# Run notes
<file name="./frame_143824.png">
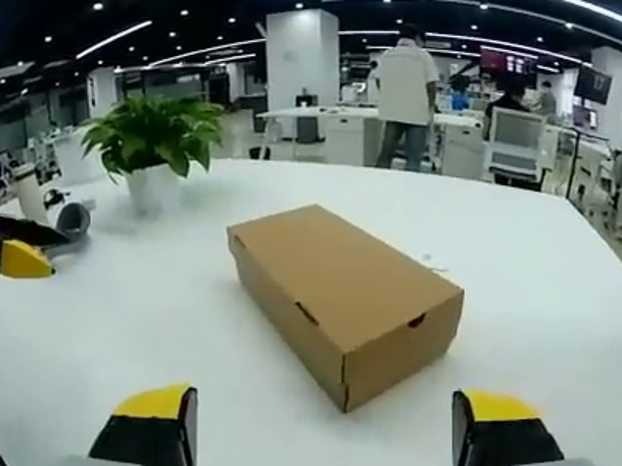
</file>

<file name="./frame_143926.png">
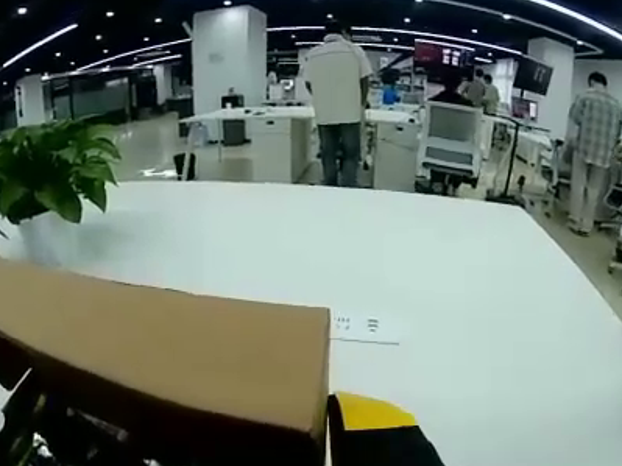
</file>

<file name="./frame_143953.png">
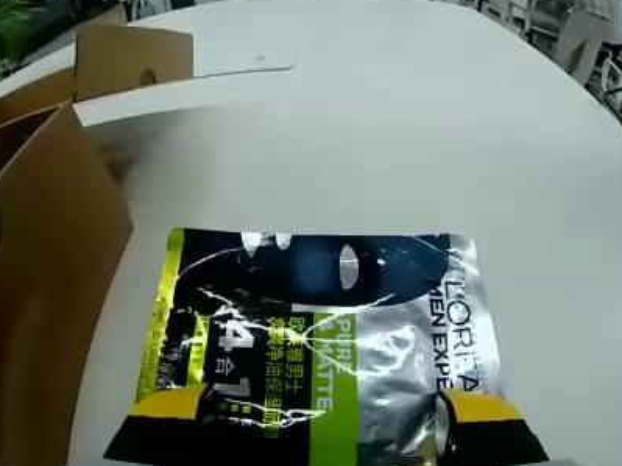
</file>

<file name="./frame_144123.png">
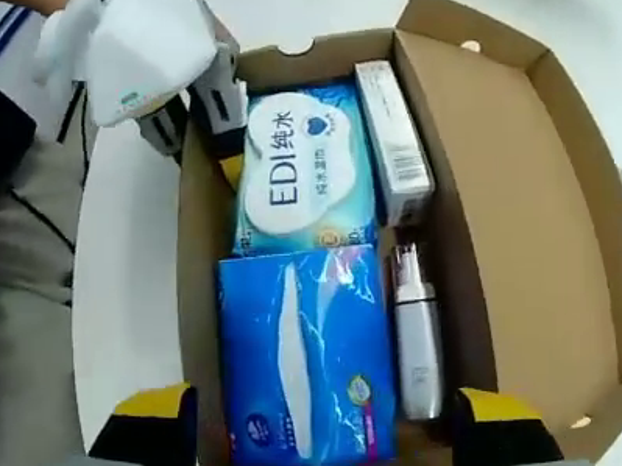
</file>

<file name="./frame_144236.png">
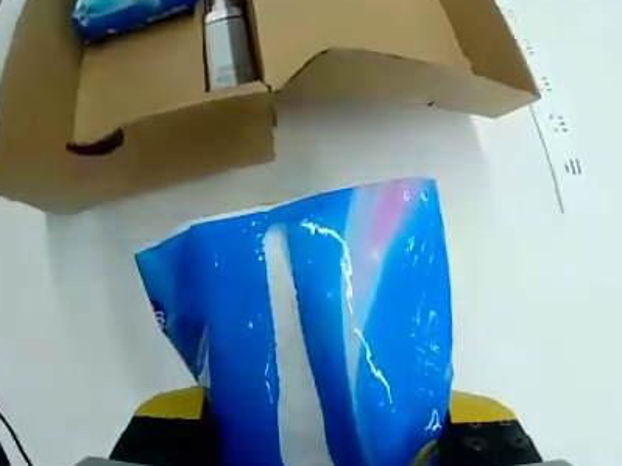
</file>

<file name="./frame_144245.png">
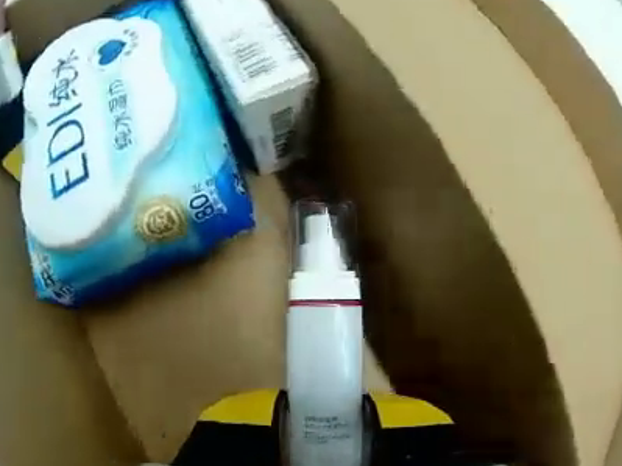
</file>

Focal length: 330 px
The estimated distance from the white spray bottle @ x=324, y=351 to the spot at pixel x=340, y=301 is 1.7 cm.
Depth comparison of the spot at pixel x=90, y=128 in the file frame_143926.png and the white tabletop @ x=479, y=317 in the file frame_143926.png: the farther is the spot at pixel x=90, y=128 in the file frame_143926.png.
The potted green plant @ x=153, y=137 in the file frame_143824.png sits 68.3 cm from the camera.
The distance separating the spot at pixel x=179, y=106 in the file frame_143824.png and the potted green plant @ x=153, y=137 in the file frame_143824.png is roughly 10.6 cm.
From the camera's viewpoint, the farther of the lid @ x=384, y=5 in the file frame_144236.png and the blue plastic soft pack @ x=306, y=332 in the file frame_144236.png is the lid.
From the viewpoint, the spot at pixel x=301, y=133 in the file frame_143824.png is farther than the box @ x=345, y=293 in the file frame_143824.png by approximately 463.3 cm.
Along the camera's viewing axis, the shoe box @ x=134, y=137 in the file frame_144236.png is 12.0 cm out.
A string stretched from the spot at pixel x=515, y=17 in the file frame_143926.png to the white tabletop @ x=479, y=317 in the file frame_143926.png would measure 593.4 cm.
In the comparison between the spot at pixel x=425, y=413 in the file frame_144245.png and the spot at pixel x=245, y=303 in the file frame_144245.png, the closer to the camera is the spot at pixel x=425, y=413 in the file frame_144245.png.
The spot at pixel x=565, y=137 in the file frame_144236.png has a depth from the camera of 22.8 cm.
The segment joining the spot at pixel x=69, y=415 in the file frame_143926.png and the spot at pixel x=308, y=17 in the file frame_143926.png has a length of 654.9 cm.
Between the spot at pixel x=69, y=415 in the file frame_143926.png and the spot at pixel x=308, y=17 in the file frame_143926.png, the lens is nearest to the spot at pixel x=69, y=415 in the file frame_143926.png.
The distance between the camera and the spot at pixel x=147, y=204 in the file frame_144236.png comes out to 19.6 cm.
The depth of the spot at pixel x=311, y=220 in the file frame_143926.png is 75.3 cm.
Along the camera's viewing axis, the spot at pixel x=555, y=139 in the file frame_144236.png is 22.7 cm out.
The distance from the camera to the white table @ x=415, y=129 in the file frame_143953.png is 23.6 cm.
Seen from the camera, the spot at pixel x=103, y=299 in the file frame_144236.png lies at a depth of 18.7 cm.
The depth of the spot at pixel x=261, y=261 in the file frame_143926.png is 59.1 cm.
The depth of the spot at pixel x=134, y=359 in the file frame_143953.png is 13.0 cm.
